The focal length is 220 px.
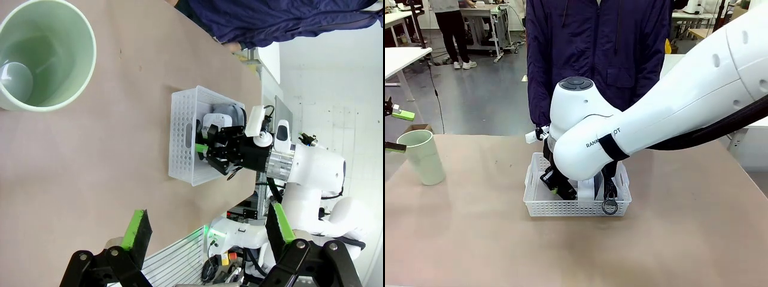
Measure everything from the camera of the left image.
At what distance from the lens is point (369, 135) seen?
2598 millimetres

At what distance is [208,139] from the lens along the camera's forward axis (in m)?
0.491

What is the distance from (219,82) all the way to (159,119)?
1.022ft

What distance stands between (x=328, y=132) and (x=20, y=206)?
12.005 feet

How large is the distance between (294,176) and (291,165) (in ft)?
0.083

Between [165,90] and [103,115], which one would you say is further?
[165,90]

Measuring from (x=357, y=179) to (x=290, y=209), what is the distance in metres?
3.350

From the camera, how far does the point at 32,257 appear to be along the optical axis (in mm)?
233

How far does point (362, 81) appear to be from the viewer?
252.1cm

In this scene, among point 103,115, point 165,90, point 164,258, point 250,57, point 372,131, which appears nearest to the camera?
point 103,115

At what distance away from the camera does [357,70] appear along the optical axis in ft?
8.284

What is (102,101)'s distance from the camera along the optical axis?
0.336m

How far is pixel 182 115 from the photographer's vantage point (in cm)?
46.5

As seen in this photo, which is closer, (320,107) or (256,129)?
(256,129)

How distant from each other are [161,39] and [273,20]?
0.309 meters

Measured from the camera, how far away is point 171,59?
47.0cm

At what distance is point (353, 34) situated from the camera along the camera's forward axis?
2.376 meters

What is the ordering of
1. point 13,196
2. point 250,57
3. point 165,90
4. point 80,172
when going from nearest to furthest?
point 13,196, point 80,172, point 165,90, point 250,57

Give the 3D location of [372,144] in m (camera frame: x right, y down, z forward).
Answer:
(2.754, -0.156, 2.578)

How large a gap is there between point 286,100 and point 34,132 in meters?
3.612

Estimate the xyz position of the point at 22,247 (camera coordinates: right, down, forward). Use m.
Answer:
(-0.252, 0.135, 0.221)

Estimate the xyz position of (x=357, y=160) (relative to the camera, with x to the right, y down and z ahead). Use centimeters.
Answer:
(255.2, 9.7, 276.7)

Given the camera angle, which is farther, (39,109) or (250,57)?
(250,57)
